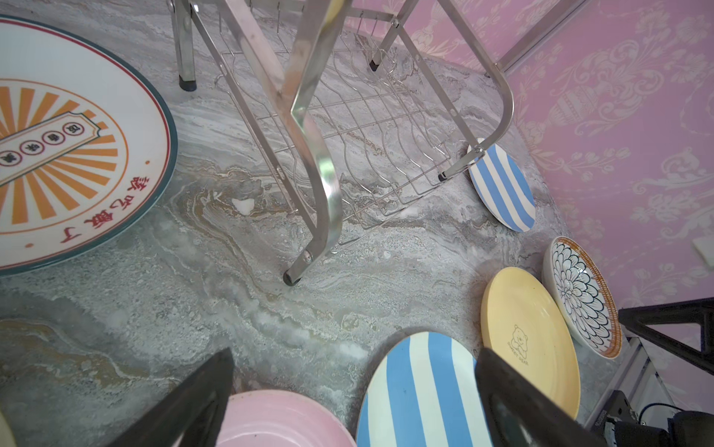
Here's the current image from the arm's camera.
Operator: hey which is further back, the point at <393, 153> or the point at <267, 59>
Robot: the point at <393, 153>
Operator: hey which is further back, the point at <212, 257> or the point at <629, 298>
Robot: the point at <629, 298>
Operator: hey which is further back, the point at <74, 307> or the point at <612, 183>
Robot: the point at <612, 183>
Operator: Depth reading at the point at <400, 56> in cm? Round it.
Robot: 53 cm
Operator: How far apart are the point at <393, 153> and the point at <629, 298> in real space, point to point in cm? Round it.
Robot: 68 cm
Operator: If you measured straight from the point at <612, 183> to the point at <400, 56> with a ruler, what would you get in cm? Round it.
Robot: 57 cm
